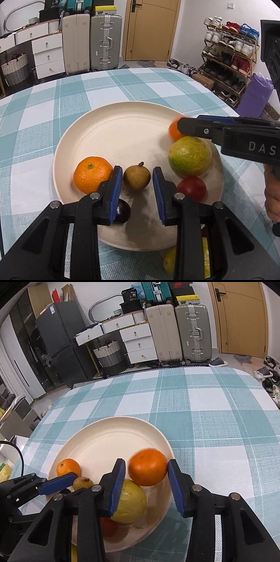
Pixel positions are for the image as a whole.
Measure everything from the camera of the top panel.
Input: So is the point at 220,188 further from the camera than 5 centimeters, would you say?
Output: Yes
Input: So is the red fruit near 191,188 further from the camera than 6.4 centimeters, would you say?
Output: Yes
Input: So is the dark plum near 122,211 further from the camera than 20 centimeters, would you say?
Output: No
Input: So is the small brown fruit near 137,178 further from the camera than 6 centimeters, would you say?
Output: Yes
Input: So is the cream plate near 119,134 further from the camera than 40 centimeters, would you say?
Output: No
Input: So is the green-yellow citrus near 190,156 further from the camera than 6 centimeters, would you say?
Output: Yes
